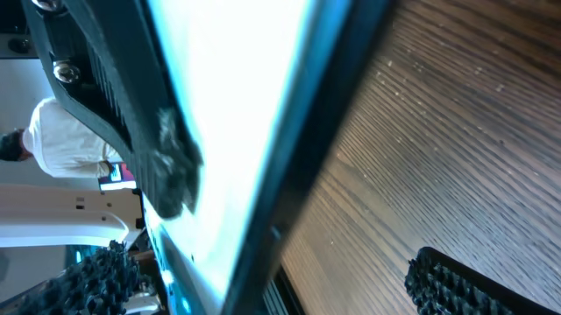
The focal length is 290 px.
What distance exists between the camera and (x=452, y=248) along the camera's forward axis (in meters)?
0.15

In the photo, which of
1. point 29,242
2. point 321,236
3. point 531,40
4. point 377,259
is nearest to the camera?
point 531,40

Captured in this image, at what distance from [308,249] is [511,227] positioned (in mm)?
200

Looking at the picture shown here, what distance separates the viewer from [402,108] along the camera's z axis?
0.17m

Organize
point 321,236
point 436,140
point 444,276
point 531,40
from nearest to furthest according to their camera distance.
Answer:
point 444,276 < point 531,40 < point 436,140 < point 321,236

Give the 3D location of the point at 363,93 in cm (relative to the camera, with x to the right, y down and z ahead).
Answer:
(6.0, -4.5, 20.1)

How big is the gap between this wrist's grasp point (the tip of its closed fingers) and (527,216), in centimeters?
11.2

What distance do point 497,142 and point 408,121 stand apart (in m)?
0.05

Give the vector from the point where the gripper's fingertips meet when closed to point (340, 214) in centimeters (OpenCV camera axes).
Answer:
(5.3, 1.5, 14.8)

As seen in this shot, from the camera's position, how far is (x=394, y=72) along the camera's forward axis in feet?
0.57

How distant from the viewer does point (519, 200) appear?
0.12m

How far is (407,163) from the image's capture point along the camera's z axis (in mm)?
176

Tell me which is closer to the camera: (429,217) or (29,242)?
(429,217)

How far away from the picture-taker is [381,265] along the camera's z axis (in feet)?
0.68

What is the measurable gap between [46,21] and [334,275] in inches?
10.38

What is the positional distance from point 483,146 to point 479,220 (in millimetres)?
38

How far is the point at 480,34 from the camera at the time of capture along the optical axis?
130mm

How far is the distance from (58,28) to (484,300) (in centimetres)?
13.0

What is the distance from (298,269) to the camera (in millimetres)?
329

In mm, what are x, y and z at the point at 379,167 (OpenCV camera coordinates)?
(70, 8, 197)

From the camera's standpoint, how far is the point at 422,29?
15.5 centimetres

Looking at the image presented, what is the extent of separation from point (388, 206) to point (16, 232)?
1.154ft

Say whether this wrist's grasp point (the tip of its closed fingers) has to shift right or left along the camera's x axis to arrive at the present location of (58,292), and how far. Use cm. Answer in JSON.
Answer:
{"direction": "left", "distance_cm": 4.8}

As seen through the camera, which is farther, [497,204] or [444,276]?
[497,204]

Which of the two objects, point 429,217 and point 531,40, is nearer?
point 531,40

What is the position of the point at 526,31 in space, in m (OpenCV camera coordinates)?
(0.101, -0.051, 0.115)

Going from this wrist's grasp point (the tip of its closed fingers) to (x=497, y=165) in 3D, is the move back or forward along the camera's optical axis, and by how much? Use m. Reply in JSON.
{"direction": "forward", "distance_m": 0.036}
